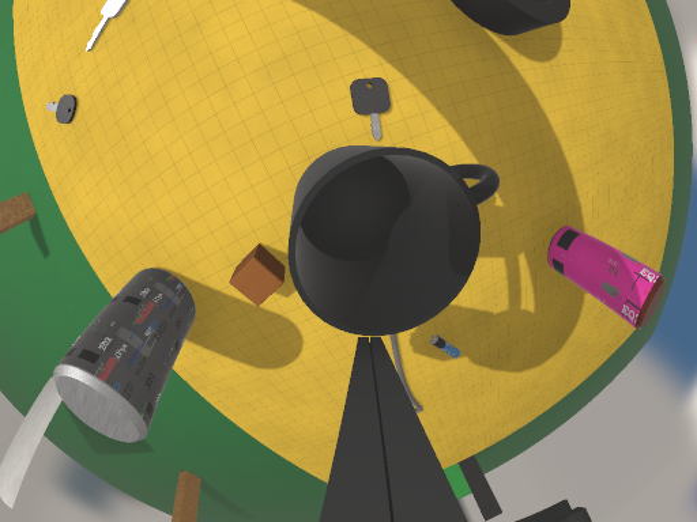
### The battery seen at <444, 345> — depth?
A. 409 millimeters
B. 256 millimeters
B

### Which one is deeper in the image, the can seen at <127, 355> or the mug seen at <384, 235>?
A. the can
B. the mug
B

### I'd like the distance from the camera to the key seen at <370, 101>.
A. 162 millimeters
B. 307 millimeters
A

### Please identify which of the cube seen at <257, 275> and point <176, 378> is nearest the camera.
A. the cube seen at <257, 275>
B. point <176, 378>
A

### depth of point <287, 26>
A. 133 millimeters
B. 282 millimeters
A

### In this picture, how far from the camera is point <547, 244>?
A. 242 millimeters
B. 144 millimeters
A

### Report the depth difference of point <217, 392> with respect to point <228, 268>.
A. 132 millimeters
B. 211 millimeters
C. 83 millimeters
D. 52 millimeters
D

